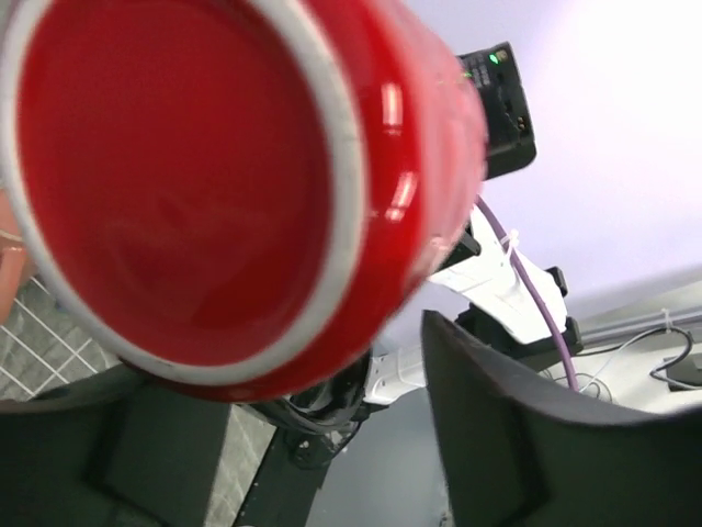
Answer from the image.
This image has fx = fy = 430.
Please compute the straight-line distance between the spot at pixel [318, 372] and the spot at pixel [614, 376]. Report lengths in meters. Format: JSON
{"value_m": 1.184}

Measure the straight-line distance from the spot at pixel [98, 347] to the spot at pixel [529, 249]. Report lengths in meters. Format: JSON
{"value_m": 0.713}

Quick one: depth of the spot at pixel [134, 191] in meters? Format: JSON
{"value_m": 0.063}

closer one? the spot at pixel [78, 191] / the spot at pixel [529, 249]
Format: JSON
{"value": "spot at pixel [78, 191]"}

In this photo, does the spot at pixel [614, 376] lie less than 2 m from the point the shot was taken from? Format: JSON
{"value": true}

